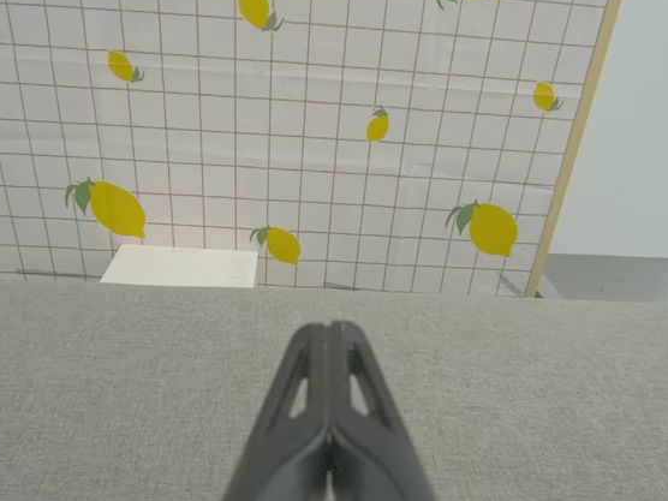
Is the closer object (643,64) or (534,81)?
(534,81)

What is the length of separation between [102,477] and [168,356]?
0.093 meters

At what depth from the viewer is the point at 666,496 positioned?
0.877ft

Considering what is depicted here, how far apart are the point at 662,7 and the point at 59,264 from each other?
1014mm

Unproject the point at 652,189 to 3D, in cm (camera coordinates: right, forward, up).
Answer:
(56.9, 109.7, 10.9)

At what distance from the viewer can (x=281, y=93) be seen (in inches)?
32.13

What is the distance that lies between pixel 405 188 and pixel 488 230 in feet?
0.489

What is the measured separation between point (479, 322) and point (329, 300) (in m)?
0.101

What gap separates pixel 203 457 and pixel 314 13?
646mm

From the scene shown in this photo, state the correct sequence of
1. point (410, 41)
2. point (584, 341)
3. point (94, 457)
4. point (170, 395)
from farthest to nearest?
point (410, 41) → point (584, 341) → point (170, 395) → point (94, 457)

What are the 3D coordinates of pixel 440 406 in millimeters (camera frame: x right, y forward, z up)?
(56, 311, -83)

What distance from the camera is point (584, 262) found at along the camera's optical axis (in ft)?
3.844

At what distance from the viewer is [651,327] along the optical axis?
16.13 inches

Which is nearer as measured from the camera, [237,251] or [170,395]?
[170,395]

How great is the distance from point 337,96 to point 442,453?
2.054 feet

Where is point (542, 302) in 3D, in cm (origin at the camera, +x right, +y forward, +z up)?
(14.7, 42.7, -3.7)

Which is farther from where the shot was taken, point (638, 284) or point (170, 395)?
point (638, 284)

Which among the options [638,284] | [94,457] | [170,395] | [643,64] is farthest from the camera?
[638,284]

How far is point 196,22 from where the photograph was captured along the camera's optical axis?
771 mm

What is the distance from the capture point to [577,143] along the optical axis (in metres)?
0.868

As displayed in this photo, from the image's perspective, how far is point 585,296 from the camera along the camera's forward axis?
1.169 meters

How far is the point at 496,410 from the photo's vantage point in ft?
1.025

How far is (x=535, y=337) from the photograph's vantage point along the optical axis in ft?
1.249
